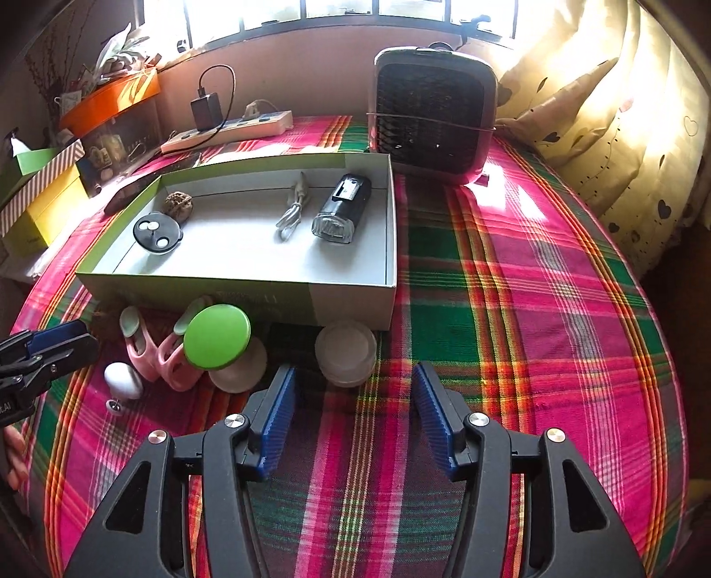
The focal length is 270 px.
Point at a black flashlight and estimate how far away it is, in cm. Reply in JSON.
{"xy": [340, 209], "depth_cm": 17.2}
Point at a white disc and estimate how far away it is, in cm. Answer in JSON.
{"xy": [242, 371], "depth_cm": 11.8}
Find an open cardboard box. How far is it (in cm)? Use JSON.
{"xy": [347, 307], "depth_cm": 12.4}
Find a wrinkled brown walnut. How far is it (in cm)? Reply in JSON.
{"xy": [178, 204], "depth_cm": 19.2}
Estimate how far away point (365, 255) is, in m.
0.173
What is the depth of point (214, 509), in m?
0.041
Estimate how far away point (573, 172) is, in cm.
36.9
